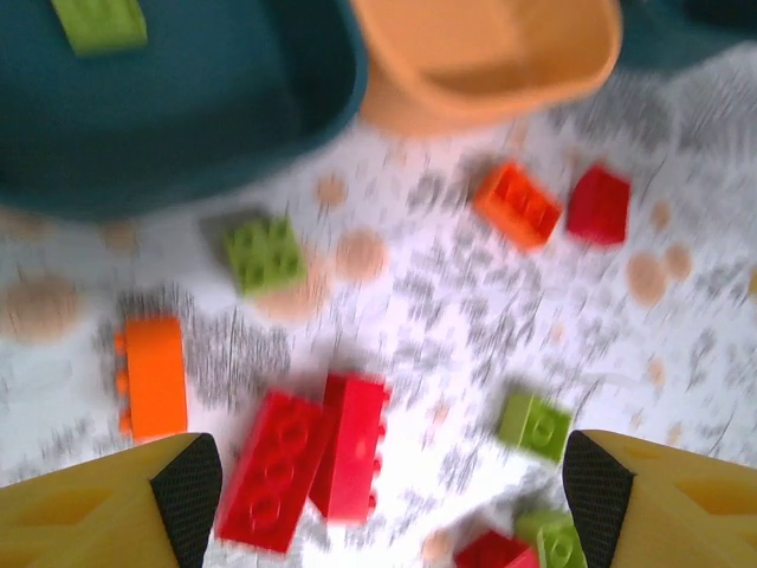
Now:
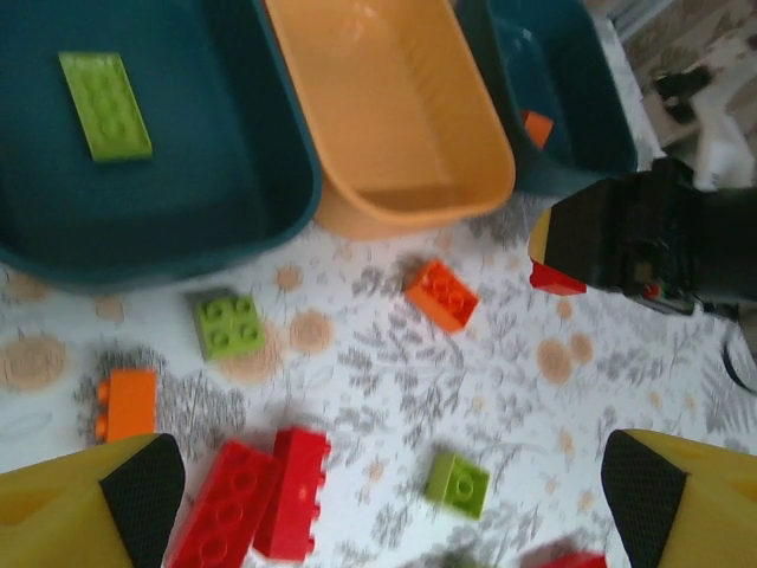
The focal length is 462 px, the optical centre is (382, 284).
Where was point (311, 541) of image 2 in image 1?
[373, 497]
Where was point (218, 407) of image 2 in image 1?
[258, 349]
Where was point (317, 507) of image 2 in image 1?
[378, 460]
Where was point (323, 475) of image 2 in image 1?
[383, 424]
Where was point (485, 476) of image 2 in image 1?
[566, 417]
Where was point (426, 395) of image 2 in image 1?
[497, 325]
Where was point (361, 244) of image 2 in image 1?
[417, 143]
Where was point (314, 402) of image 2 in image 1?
[368, 338]
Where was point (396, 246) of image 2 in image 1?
[460, 144]
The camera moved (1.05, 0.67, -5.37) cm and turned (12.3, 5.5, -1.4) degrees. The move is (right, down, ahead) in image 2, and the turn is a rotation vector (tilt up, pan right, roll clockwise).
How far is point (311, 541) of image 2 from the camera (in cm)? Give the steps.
Same point in image 1: (373, 497)
Lens distortion: small
With the camera's turn undone = (373, 497) rotated by (-12.3, -5.5, 1.4) degrees = (317, 634)
Parallax in y = 634 - 541 = 93 px
Pixels from centre = 634 - 284 = 350 px
Depth = (focal length · move down - pixels from centre · move ahead) / parallax = (462 · 0.67 - 350 · (-5.37)) / 93 = (309.54 - (-1879.5)) / 93 = 2189.04 / 93 = 23.5 cm
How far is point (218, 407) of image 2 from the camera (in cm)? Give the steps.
Same point in image 1: (258, 349)
Lens distortion: small
With the camera's turn undone = (258, 349) rotated by (-12.3, -5.5, 1.4) degrees = (197, 455)
Parallax in y = 455 - 407 = 48 px
Pixels from centre = 455 - 284 = 171 px
Depth = (focal length · move down - pixels from centre · move ahead) / parallax = (462 · 0.67 - 171 · (-5.37)) / 48 = (309.54 - (-918.27)) / 48 = 1227.81 / 48 = 25.6 cm
